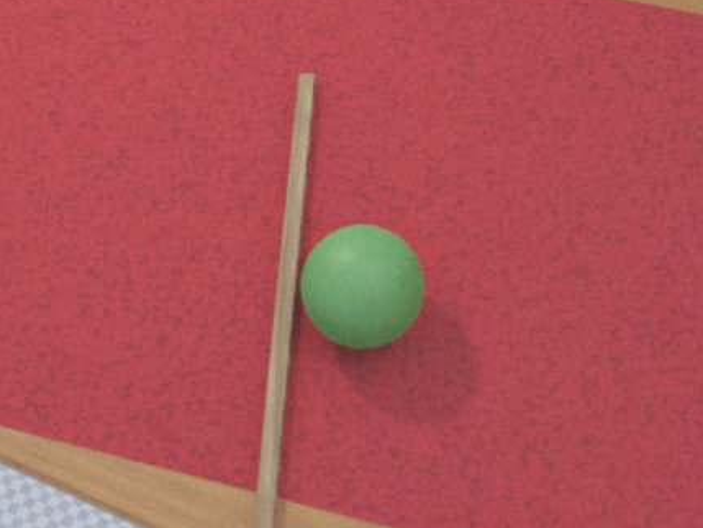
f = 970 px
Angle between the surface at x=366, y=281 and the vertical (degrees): 67°
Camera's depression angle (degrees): 61°
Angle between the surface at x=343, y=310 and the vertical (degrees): 38°
